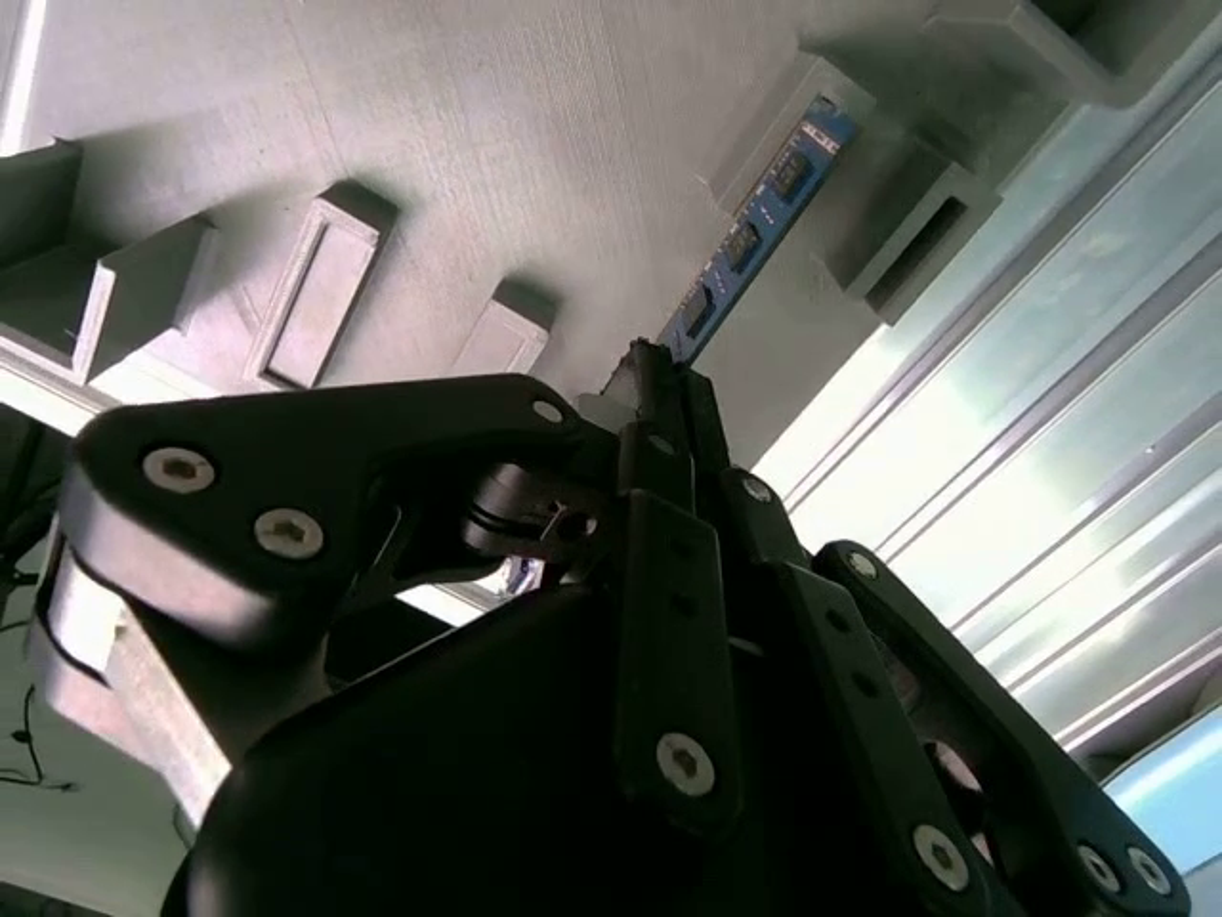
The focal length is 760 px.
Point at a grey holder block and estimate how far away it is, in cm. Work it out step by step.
Pixel: (350, 220)
Edges: (283, 274), (354, 307)
Span in the image = sqrt((354 - 283)^2 + (307 - 274)^2) = 78 px
Physical span: about 1.9 cm
Depth = focal length * physical span / span in the image = 760 * 1.9 / 78 = 18.5 cm
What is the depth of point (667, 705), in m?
0.072
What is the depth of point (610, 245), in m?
0.191
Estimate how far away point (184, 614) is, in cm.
7.0
